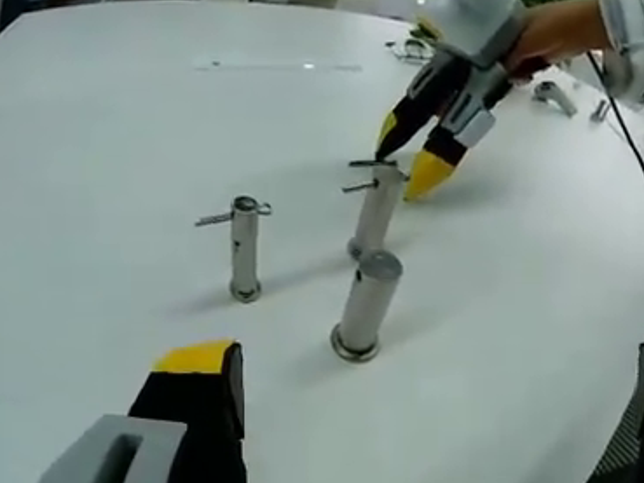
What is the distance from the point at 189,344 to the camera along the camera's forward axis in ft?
0.60

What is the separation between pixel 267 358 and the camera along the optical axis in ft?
0.61

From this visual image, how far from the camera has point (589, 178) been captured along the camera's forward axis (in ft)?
1.44

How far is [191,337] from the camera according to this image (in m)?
0.19

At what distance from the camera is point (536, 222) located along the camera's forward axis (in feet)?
1.06

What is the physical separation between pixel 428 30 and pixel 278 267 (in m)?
0.20

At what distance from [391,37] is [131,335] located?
0.98m

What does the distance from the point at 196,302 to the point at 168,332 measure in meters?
0.03

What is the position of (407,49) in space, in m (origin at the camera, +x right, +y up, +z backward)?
(0.179, 0.440, -0.750)

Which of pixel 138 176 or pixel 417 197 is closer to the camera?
pixel 138 176

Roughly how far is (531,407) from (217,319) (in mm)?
182

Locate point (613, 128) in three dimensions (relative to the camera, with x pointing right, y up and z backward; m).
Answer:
(0.823, 0.314, -0.778)

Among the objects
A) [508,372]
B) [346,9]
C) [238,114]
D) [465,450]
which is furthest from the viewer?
[346,9]

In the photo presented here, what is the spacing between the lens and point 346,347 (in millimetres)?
192

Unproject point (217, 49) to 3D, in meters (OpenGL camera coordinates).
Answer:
(-0.188, 0.293, -0.526)

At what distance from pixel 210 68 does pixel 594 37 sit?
1.513 feet

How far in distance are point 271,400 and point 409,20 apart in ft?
11.83

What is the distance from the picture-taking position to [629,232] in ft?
1.12

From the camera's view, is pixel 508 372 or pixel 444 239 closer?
pixel 508 372

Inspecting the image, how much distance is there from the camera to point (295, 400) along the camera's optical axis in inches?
6.73

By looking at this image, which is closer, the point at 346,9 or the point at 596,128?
the point at 596,128

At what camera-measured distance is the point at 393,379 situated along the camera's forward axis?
0.19m

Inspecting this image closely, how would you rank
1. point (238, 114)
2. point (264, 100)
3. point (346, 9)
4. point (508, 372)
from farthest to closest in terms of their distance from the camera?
1. point (346, 9)
2. point (264, 100)
3. point (238, 114)
4. point (508, 372)
